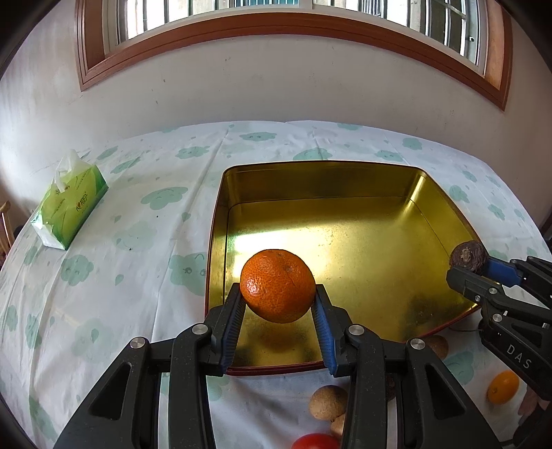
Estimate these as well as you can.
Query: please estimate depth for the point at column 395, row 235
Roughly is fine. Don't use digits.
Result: Two hundred three millimetres.
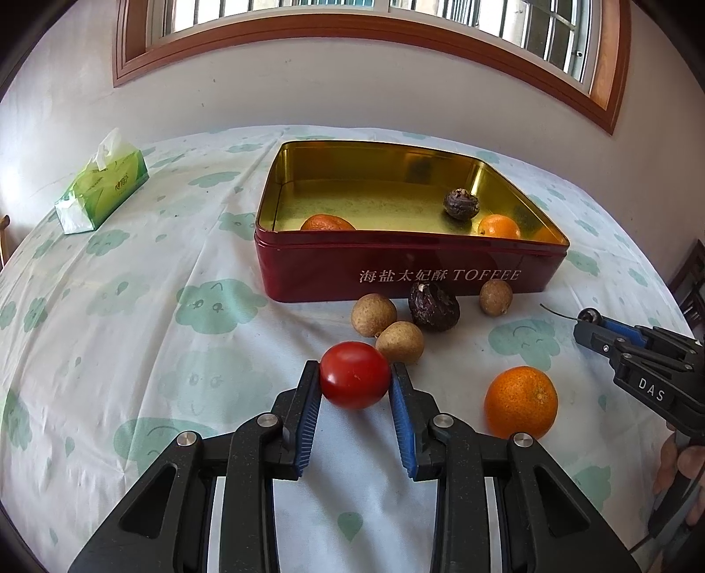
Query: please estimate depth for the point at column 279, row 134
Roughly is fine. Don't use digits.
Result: Four hundred thirteen millimetres.
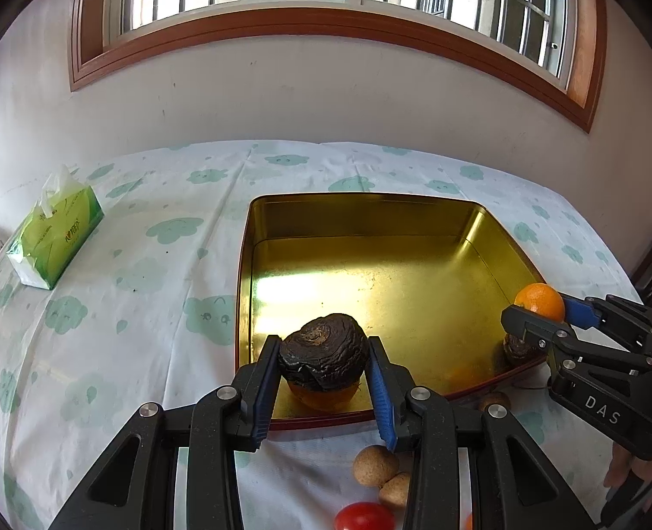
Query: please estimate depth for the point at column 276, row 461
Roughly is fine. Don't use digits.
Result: One hundred eighteen millimetres.
